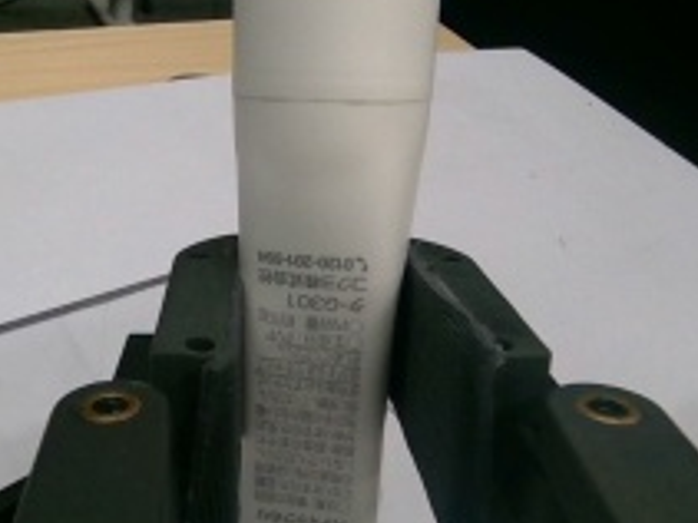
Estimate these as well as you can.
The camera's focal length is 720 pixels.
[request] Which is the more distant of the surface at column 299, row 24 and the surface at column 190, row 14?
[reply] The surface at column 190, row 14.
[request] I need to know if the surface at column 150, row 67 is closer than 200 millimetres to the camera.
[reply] No.
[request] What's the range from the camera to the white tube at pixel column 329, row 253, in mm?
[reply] 94 millimetres.
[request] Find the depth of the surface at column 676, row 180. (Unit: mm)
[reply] 444 millimetres.
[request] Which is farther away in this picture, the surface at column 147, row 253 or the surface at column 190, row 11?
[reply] The surface at column 190, row 11.
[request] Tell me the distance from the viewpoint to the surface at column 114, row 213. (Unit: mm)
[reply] 276 millimetres.
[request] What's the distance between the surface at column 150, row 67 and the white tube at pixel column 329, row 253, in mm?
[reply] 348 millimetres.
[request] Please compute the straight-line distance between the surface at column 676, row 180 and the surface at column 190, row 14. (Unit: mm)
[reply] 1667 millimetres.
